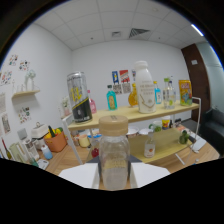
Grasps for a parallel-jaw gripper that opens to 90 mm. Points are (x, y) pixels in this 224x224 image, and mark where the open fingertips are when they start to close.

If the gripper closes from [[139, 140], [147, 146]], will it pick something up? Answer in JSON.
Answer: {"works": false, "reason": "misses"}

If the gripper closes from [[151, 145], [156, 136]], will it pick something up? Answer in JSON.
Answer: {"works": true}

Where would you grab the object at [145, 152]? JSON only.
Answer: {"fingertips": [[143, 141], [157, 141]]}

